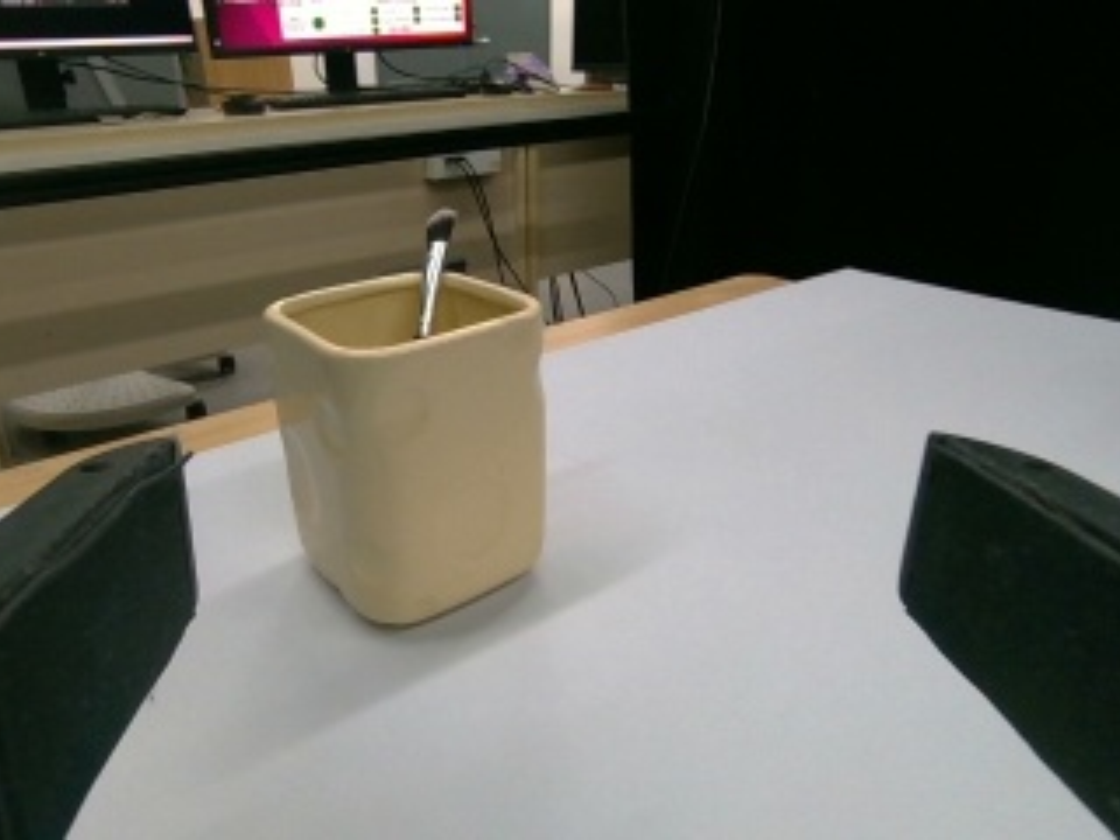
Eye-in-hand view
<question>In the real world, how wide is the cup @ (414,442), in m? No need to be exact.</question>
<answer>0.10 meters</answer>
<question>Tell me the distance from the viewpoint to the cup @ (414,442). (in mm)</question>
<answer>245 millimeters</answer>
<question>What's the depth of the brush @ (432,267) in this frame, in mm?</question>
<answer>304 millimeters</answer>
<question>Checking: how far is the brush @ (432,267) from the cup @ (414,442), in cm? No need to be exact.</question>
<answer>9 centimeters</answer>
